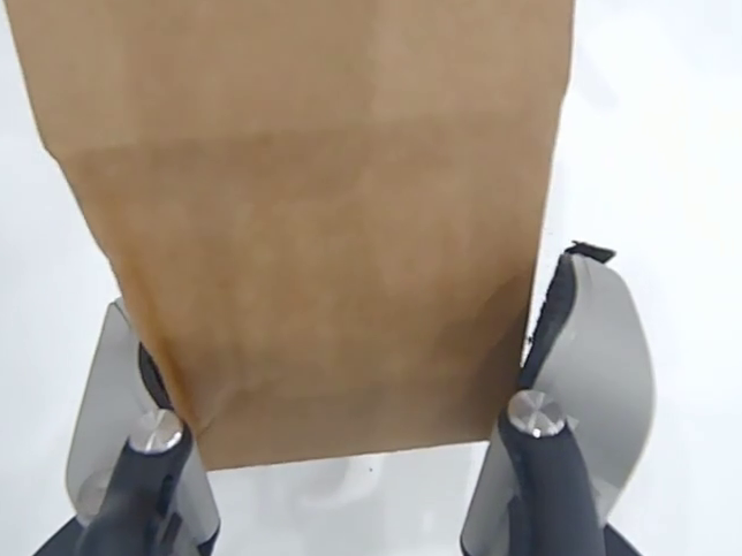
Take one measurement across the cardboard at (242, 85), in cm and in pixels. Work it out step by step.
True size ≈ 7.1 cm
Edges: (28, 85), (565, 85)
Apparent size = 565 - 28 = 537 px
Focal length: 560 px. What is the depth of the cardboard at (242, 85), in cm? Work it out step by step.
Depth = focal length · true size / apparent size = 560 · 7.1 / 537 = 7.4 cm
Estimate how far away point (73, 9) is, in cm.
6.7
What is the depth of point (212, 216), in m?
0.085
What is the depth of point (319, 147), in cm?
7.9
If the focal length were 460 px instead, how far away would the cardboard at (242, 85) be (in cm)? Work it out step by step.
Depth = focal length · true size / apparent size = 460 · 7.1 / 537 = 6.1 cm
